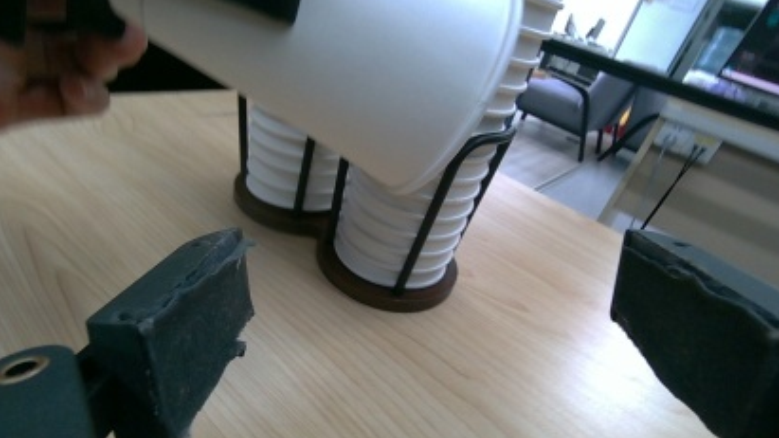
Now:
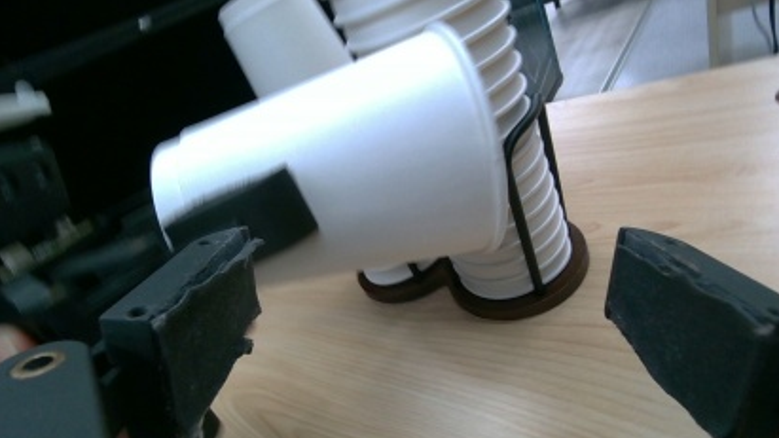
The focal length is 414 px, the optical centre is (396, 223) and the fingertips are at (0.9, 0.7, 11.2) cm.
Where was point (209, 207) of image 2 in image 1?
out of view
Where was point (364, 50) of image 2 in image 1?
out of view
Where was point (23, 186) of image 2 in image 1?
out of view
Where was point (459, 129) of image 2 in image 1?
[472, 61]
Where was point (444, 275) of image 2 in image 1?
[322, 228]
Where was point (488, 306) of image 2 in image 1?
[343, 274]
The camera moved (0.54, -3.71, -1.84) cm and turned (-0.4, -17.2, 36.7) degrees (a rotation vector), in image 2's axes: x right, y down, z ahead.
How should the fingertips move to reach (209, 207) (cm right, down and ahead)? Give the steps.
In image 1: out of view, so can't triangulate
Estimated depth ≈ 11.7 cm
Right of the camera = (x − centre x) × depth ÷ focal length = (209 − 396) × 11.7 ÷ 414 = -5.3 cm
Down from the camera = (y − centre y) × depth ÷ focal length = (207 − 223) × 11.7 ÷ 414 = -0.5 cm
From the fingertips = (right, down, depth) − fingertips = (-5.3, -0.5, 11.7) − (0.9, 0.7, 11.2) = (-6.2, -1.2, 0.5) cm
Between the fingers? no
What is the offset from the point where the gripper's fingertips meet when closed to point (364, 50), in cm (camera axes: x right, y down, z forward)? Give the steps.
In image 1: out of view, so can't triangulate
Estimated depth ≈ 20.8 cm
Right of the camera = (x − centre x) × depth ÷ focal length = (364 − 396) × 20.8 ÷ 414 = -1.6 cm
Down from the camera = (y − centre y) × depth ÷ focal length = (50 − 223) × 20.8 ÷ 414 = -8.7 cm
From the fingertips = (right, down, depth) − fingertips = (-1.6, -8.7, 20.8) − (0.9, 0.7, 11.2) = (-2.5, -9.4, 9.6) cm
Between the fingers? no
